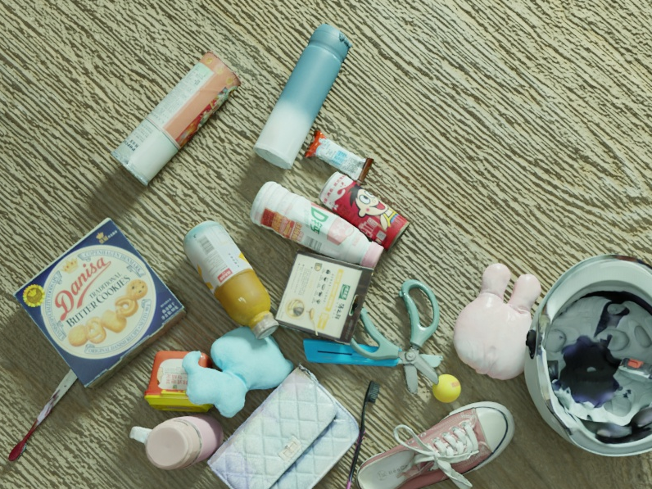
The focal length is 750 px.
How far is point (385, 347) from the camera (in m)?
1.07
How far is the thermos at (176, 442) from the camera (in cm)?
100.6
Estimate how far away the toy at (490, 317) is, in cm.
107.6
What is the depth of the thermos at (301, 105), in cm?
112.4
